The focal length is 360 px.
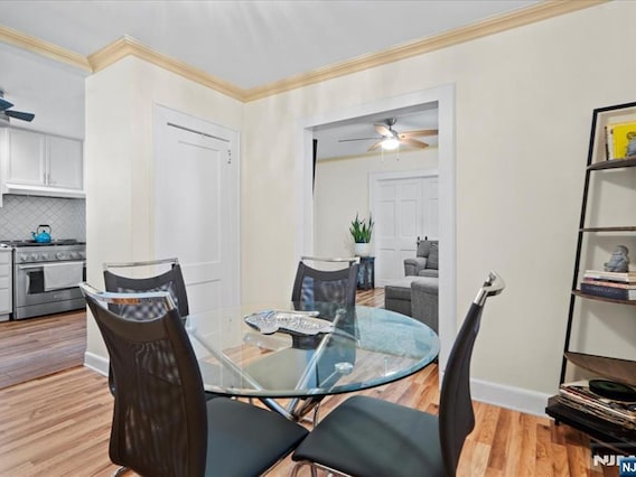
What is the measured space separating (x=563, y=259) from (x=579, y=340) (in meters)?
0.48

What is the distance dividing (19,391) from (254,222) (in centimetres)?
222

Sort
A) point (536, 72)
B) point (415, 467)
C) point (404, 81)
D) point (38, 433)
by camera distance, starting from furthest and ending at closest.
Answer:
point (404, 81) → point (536, 72) → point (38, 433) → point (415, 467)

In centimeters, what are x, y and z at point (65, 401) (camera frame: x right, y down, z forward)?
(-166, 107, 230)

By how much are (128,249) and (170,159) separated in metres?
0.81

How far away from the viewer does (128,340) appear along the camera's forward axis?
88cm

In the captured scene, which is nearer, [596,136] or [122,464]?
[122,464]

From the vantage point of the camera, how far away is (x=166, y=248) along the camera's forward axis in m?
2.85

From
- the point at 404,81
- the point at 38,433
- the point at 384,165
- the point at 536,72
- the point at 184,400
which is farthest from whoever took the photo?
the point at 384,165

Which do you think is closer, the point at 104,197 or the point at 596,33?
the point at 596,33

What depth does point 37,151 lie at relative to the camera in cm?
476

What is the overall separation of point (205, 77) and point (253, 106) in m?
0.56

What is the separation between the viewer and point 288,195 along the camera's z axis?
11.0ft

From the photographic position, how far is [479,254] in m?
2.46

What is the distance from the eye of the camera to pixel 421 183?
6.44 m

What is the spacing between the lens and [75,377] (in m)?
2.66

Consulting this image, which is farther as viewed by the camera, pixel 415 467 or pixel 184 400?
pixel 415 467

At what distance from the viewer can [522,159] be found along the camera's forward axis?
2305mm

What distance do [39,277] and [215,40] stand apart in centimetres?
388

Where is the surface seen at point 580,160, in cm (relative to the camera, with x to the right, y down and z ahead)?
(151, -45, 214)

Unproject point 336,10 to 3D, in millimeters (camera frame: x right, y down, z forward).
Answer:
(113, -1422, 2254)

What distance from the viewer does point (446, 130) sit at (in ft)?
8.43

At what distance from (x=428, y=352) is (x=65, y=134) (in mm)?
5676
